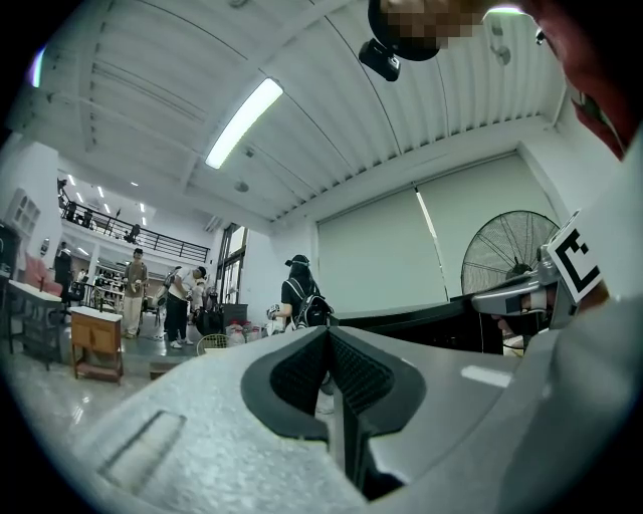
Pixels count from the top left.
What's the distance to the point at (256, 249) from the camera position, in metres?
3.574 metres

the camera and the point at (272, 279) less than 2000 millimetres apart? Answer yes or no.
no

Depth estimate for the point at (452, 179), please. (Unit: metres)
1.562 metres

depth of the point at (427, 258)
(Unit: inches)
64.7 inches

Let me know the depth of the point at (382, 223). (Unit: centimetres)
209.2 centimetres

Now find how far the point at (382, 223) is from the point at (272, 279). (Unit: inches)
88.9 inches

